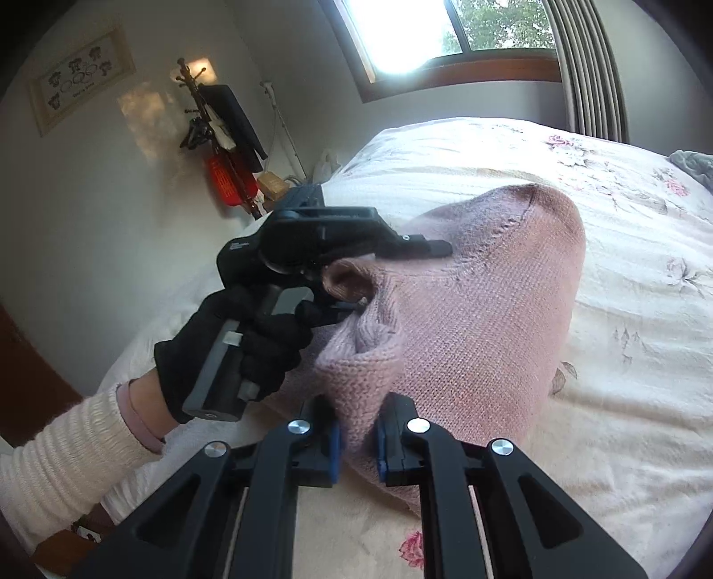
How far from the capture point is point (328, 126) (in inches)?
73.86

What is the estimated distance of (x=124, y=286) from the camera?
58.83 inches

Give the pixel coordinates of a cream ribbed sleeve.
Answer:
(58, 463)

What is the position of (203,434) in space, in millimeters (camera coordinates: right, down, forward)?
(-175, 151, 253)

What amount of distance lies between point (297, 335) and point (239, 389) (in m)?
0.06

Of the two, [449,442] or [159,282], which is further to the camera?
[159,282]

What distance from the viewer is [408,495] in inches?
5.11

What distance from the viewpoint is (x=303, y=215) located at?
0.20m

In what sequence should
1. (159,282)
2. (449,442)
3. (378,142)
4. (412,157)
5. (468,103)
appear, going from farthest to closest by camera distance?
(159,282), (468,103), (378,142), (412,157), (449,442)

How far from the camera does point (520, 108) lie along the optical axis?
1044mm

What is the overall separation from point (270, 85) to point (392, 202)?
2.22 meters

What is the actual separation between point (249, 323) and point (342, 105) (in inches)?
83.72

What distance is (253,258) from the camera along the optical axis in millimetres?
201

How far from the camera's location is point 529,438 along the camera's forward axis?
0.560 ft

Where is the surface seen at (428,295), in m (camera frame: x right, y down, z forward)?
(0.043, -0.005, 0.158)

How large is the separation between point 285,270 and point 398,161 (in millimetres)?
551

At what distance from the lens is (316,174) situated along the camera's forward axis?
2112 millimetres

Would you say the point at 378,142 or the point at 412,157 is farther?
the point at 378,142
